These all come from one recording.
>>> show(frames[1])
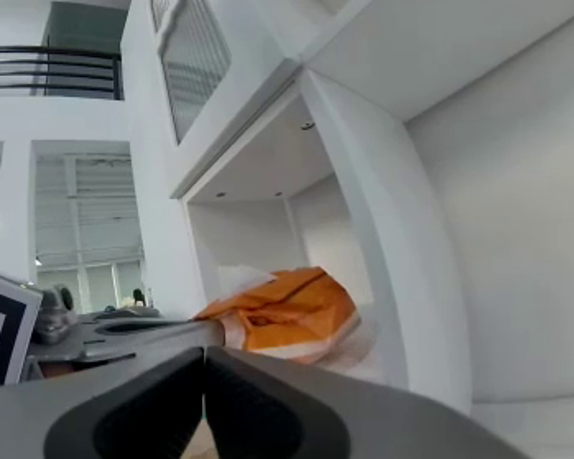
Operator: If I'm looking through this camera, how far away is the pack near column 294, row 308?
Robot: 194 mm
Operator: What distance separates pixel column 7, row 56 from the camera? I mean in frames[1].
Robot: 1063 mm
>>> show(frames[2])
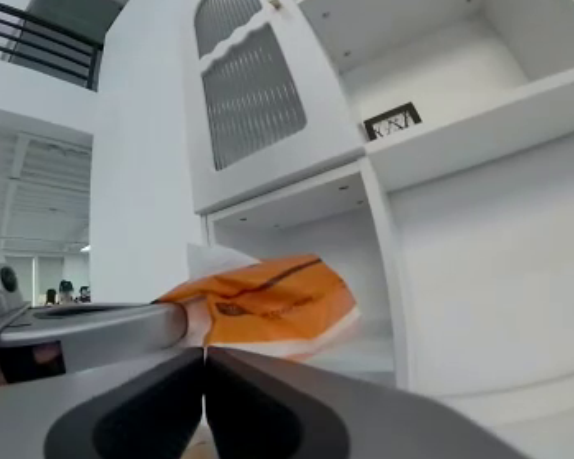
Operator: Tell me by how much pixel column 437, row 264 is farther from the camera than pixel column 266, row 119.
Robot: 84 mm
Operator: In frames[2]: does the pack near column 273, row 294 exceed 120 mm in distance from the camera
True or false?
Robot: true
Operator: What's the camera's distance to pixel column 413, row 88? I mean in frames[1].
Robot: 241 mm
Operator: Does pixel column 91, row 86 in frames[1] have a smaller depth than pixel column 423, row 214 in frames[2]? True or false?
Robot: false
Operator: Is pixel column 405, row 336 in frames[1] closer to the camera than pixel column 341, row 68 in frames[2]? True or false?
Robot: true
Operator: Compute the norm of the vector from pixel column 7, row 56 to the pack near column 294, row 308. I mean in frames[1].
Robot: 3177 mm
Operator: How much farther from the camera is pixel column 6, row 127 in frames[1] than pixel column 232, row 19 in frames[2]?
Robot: 483 mm
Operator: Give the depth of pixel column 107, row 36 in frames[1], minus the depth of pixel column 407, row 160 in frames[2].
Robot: 1879 mm
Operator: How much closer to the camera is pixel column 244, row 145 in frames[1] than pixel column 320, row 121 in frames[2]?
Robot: 67 mm
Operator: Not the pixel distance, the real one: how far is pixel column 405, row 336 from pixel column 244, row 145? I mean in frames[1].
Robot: 201 mm
